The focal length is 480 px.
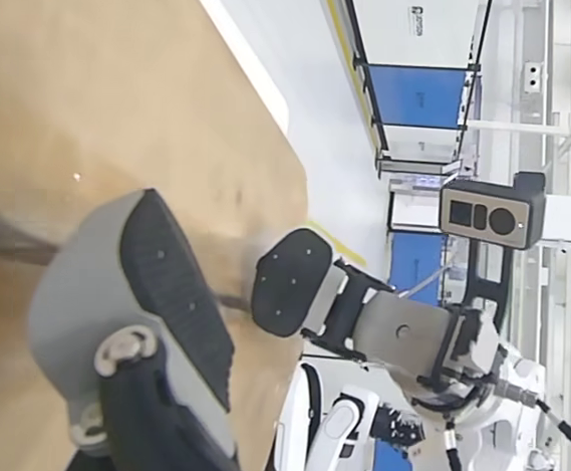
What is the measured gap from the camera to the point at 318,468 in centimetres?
226.0

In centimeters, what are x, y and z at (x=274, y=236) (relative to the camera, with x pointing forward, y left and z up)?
(32.8, 0.6, 0.0)

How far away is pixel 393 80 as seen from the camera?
4244 millimetres

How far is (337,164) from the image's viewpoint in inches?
162.25

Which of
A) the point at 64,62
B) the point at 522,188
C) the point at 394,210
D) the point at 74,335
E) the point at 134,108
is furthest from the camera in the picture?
the point at 394,210

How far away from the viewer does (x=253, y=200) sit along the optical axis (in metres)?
0.290

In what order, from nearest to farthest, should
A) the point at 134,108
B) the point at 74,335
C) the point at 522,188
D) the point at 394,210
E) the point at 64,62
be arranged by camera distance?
the point at 74,335 → the point at 64,62 → the point at 134,108 → the point at 522,188 → the point at 394,210

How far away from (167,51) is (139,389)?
0.487 feet

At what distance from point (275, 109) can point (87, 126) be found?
0.641m

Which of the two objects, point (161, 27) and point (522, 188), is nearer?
point (161, 27)

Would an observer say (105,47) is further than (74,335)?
Yes

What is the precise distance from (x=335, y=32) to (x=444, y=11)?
0.812 metres

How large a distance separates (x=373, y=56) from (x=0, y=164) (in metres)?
4.157

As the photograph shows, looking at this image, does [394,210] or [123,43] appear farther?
[394,210]

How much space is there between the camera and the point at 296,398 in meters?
2.295

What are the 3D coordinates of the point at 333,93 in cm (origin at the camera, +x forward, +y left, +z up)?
(365.9, -35.9, 108.8)

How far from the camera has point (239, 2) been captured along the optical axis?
2.106 meters

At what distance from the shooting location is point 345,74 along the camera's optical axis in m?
3.922

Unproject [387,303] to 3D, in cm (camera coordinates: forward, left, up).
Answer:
(27.5, -5.9, -4.0)

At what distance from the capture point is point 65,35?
147mm

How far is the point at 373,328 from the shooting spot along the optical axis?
0.275 m

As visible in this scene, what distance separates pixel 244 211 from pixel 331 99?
3.580 m

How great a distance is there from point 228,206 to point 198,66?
71mm
